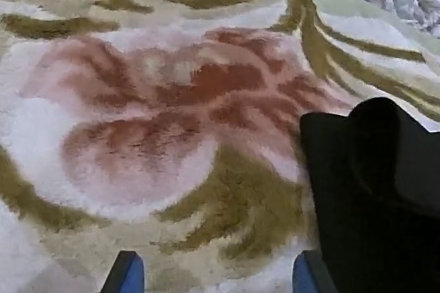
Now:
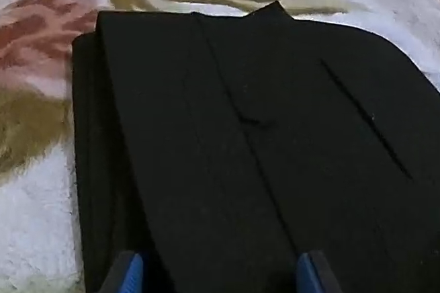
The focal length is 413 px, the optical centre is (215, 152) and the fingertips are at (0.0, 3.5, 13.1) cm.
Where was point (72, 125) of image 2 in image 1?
[313, 220]
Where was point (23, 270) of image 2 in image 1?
out of view
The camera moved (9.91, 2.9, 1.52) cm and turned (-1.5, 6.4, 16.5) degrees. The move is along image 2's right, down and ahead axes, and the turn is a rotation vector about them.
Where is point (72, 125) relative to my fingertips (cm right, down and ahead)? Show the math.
Same point in image 1: (313, 220)
Lens distortion: small
With the camera's turn undone = (313, 220) rotated by (1.5, -6.4, -16.5) degrees = (279, 184)
Disparity in x = 279 - 72 = 207 px
Pixels from centre = 279 - 215 = 64 px
Depth = (focal length · move right - pixels from centre · move ahead) / disparity = (413 · 9.91 - 64 · 1.52) / 207 = (4092.83 - 97.28) / 207 = 3995.55 / 207 = 19.3 cm
Right of the camera ≈ -7.0 cm
Down from the camera ≈ -1.3 cm
From the fingertips = (right, down, depth) - fingertips = (-7.0, -1.3, 19.3) - (0.0, 3.5, 13.1) = (-7.0, -4.8, 6.2) cm
Would closing now pinch that exact spot? no
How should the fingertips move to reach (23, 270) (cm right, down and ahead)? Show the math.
Same point in image 1: out of view, so can't triangulate
Estimated depth ≈ 13.2 cm
Right of the camera ≈ -6.9 cm
Down from the camera ≈ 4.2 cm
From the fingertips = (right, down, depth) - fingertips = (-6.9, 4.2, 13.2) - (0.0, 3.5, 13.1) = (-6.9, 0.7, 0.1) cm
Would closing now pinch that exact spot? no
